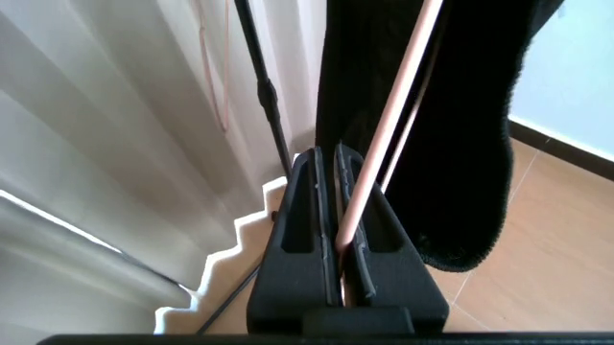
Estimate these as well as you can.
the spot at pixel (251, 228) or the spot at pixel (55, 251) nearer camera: the spot at pixel (55, 251)
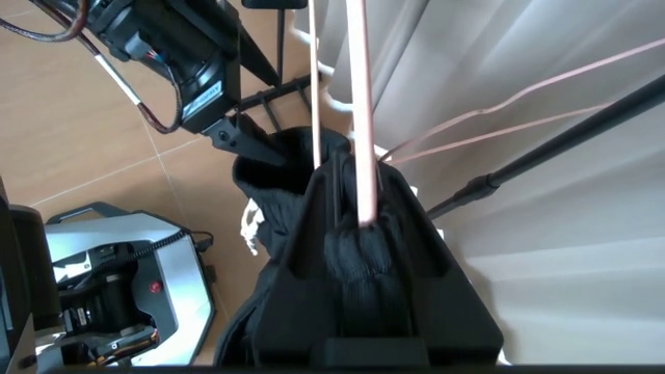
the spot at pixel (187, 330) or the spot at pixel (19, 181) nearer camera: the spot at pixel (187, 330)
